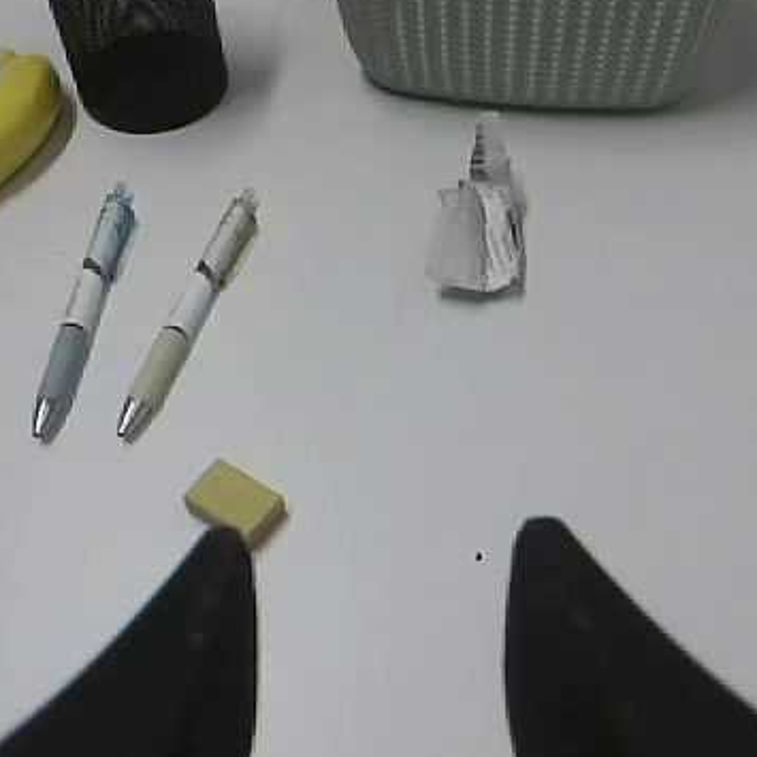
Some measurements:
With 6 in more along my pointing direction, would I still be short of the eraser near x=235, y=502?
Yes.

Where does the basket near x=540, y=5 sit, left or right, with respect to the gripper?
Right.

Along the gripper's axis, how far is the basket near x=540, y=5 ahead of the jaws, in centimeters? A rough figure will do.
40 cm.

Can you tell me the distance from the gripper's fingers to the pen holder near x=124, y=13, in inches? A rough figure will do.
17 in.

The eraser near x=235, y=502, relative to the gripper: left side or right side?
Left.

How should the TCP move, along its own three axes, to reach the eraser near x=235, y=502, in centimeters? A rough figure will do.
Left 5 cm; down 12 cm; forward 23 cm.

